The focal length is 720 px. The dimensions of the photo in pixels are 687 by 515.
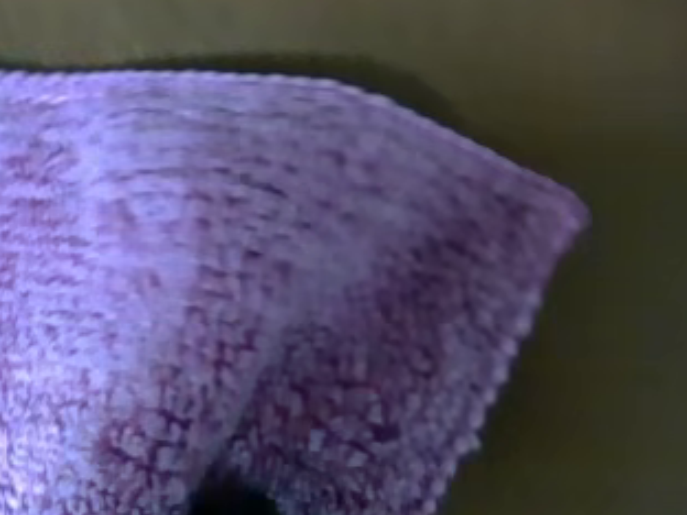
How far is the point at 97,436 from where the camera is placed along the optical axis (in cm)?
8.9

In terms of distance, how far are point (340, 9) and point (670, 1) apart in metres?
0.036

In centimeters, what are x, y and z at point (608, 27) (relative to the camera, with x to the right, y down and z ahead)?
(2.9, -2.5, 8.6)

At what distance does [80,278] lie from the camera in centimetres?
8.8

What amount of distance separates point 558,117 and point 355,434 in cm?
4.5

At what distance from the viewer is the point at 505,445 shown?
0.090 metres

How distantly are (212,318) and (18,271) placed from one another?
0.090 feet

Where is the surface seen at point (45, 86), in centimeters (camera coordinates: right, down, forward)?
(-3.9, -2.2, 8.9)

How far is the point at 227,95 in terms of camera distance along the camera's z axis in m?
0.087

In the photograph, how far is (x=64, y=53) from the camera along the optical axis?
0.090 metres

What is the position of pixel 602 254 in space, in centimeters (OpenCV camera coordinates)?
(2.9, 0.0, 8.8)

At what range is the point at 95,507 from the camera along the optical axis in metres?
0.090

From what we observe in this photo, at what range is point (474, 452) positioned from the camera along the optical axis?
0.297 feet

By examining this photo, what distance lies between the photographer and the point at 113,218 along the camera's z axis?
0.287 ft

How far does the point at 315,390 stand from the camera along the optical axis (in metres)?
0.090

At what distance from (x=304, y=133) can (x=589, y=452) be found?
5.1 cm

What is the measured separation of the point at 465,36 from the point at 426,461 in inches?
2.02

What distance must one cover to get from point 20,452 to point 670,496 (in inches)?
3.22
